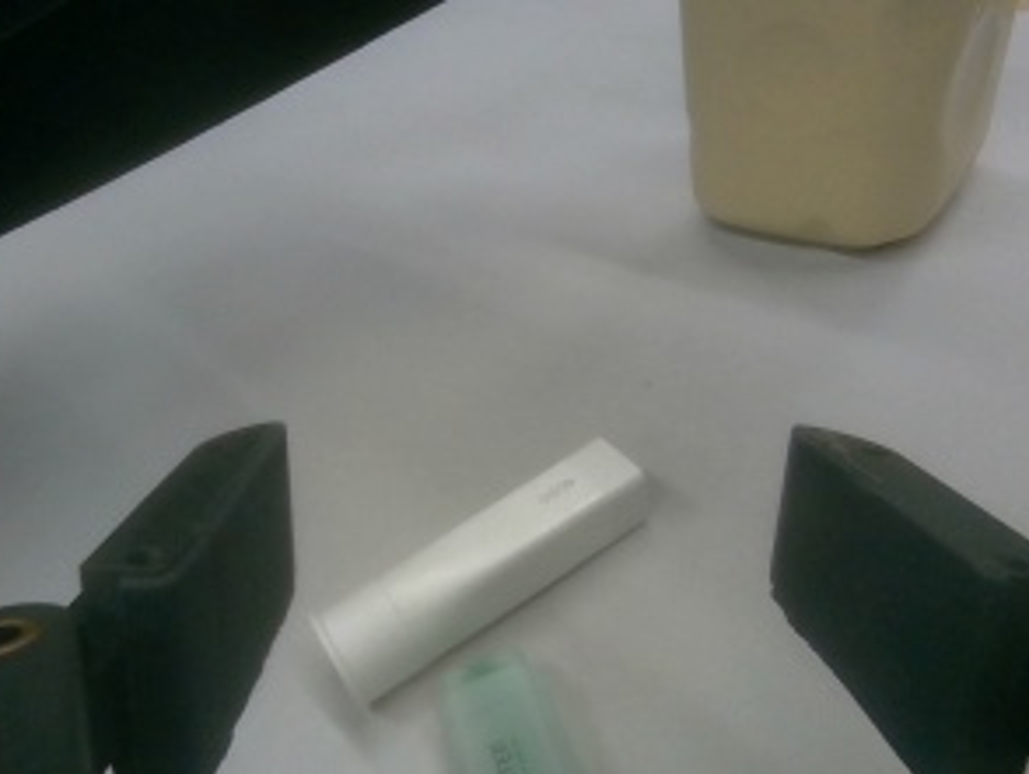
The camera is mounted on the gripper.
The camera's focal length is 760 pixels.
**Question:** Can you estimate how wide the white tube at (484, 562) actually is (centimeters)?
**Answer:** Around 2.5 cm.

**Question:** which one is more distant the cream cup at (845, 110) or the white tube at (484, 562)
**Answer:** The cream cup.

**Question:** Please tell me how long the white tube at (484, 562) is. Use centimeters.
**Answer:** Around 8.8 cm.

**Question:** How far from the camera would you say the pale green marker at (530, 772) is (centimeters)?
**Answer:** Around 15.0 cm.

